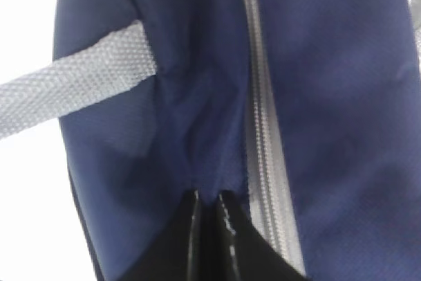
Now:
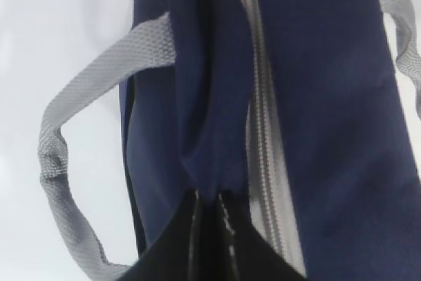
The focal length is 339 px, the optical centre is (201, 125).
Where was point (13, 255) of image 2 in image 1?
out of view
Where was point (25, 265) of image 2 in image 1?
out of view
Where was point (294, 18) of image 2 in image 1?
[295, 18]
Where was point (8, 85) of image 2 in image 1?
out of view
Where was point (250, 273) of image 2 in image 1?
on the gripper
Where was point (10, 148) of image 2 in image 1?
out of view
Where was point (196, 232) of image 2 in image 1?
on the gripper
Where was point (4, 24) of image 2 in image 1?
out of view
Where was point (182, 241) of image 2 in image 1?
on the gripper
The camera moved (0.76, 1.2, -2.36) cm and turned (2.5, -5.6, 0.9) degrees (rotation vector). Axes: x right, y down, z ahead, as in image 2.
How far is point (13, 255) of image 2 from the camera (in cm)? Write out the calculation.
Same point in image 1: out of view, so can't triangulate
Estimated depth ≈ 28.2 cm
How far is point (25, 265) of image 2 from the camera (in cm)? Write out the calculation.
Same point in image 1: out of view, so can't triangulate
Estimated depth ≈ 28.2 cm
